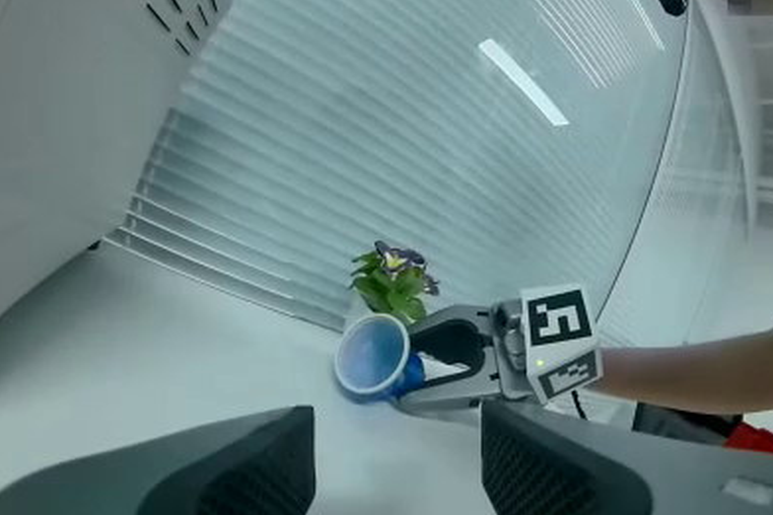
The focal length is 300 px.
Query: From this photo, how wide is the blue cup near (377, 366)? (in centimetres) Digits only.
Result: 7.6
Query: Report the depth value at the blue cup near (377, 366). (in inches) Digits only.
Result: 10.7
